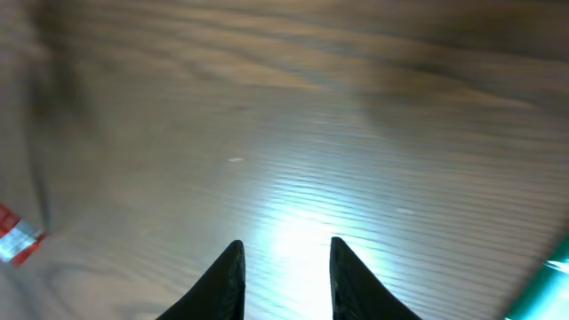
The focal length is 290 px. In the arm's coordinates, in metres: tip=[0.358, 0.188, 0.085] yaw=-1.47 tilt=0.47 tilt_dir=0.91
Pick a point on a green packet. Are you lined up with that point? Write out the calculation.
Green packet: at (542, 302)
Where the gripper would land: (332, 199)
Error right in the picture: about 0.111 m
Error up in the picture: about -0.045 m
Picture right, in the arm's axes = (cos(yaw), sin(yaw)) = (cos(-1.47), sin(-1.47)) = (0.101, -0.995)
Picture up, in the arm's axes = (-sin(yaw), cos(yaw)) = (0.995, 0.101)
Move = error right * picture right + error up * picture up = 0.111 * (0.101, -0.995) + (-0.045) * (0.995, 0.101) = (-0.034, -0.115) m
Goal = tip + move = (0.358, 0.188) + (-0.034, -0.115) = (0.324, 0.073) m
Distance to move = sqrt((-0.034)^2 + (-0.115)^2) = 0.120 m
Lined up (within 0.02 m)? 0.120 >= 0.02, so no
